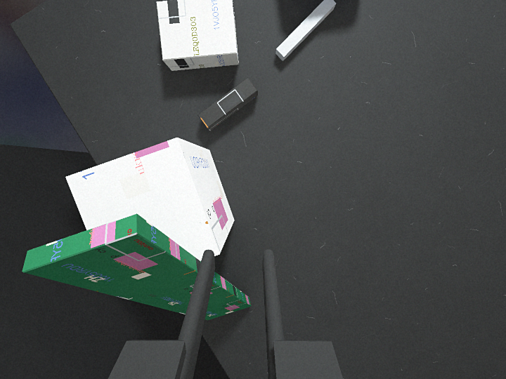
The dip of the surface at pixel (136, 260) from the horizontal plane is 52 deg.
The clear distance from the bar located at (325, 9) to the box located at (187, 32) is 4.0 cm.
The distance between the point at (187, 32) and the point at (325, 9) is 14.1 cm.
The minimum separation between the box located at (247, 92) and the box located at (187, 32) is 2.1 cm.
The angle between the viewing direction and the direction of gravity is 5 deg.
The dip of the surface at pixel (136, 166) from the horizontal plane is 0 deg.
